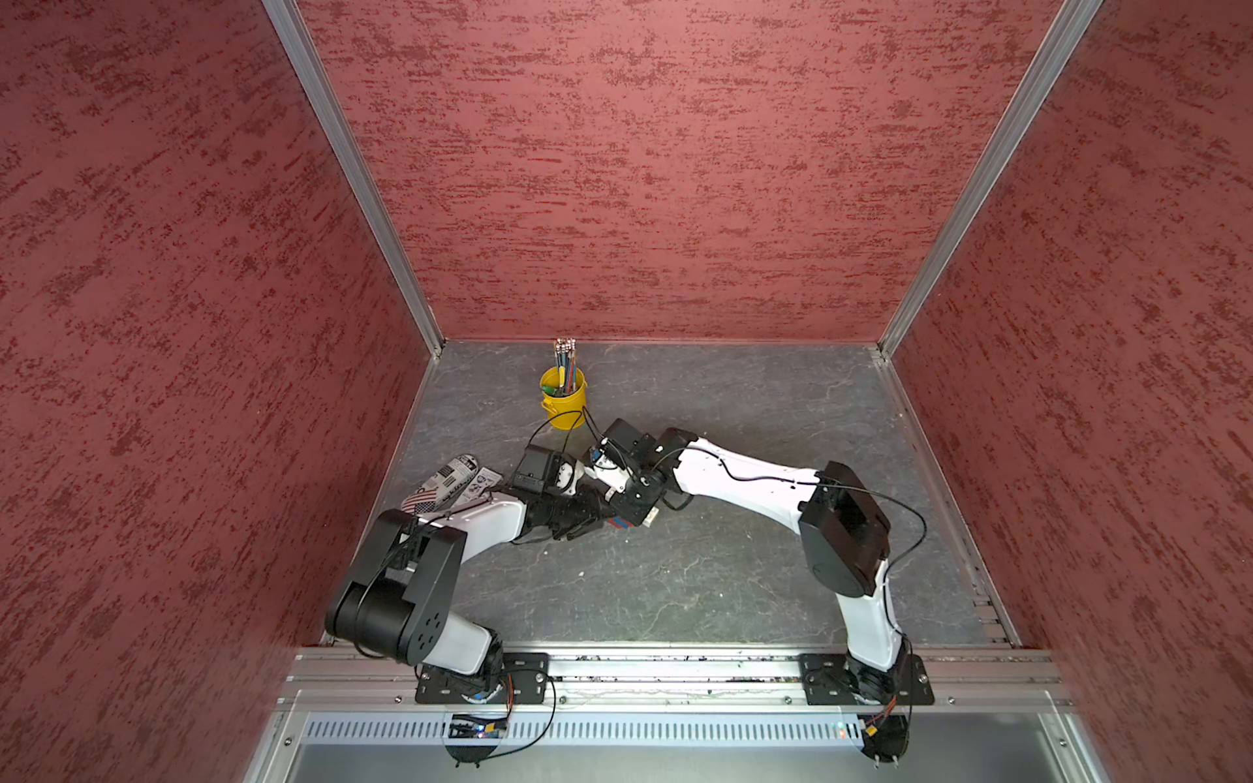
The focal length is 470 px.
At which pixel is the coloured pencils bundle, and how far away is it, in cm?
(566, 358), 97.5 cm
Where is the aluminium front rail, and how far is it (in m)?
(587, 682), 0.766 m
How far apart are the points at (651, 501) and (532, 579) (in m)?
0.285
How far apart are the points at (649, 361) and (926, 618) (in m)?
0.770
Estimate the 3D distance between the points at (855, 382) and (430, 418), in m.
1.019
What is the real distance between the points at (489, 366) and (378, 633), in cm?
81.5
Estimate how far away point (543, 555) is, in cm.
88.5
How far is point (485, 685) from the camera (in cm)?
68.5
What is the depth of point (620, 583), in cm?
85.4
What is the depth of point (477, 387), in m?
1.142
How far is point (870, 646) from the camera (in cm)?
61.9
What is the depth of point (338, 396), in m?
0.878
